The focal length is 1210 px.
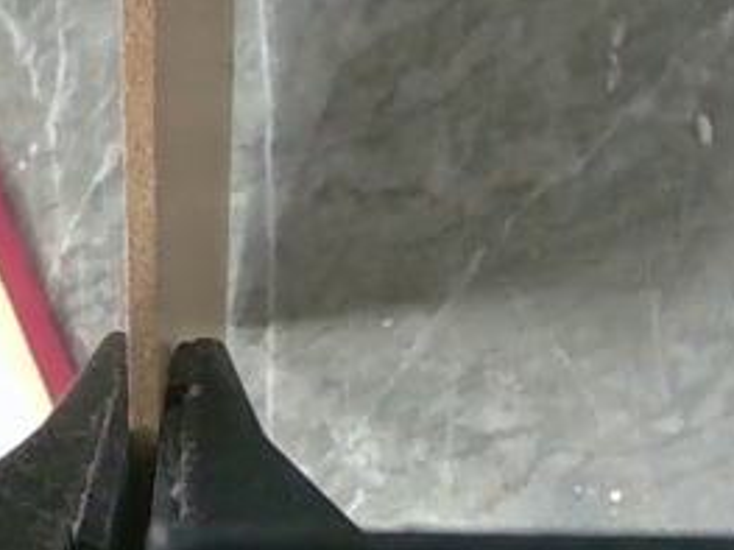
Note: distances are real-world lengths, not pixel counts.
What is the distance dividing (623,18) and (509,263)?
3.50 inches

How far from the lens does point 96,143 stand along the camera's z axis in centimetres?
48.9

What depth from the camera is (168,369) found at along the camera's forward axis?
12.5 centimetres

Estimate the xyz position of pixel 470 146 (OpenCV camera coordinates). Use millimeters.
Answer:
(33, -44, 415)

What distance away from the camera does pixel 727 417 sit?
0.396 metres

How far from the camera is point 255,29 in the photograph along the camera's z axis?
0.442 m

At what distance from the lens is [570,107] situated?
39.6 centimetres

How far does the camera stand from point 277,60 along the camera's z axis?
441mm

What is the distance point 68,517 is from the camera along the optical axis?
8.6 centimetres

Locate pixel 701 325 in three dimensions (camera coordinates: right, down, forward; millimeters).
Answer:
(102, 15, 394)

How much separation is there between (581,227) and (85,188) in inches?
8.21

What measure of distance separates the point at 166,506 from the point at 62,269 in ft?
1.425

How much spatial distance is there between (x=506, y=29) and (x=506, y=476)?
15.4cm

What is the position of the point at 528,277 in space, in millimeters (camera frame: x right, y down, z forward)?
(52, 0, 415)

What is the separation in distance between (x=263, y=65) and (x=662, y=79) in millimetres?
143

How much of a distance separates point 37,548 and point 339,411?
1.255 feet

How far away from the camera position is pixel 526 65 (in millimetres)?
400

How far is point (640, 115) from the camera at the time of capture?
388 millimetres
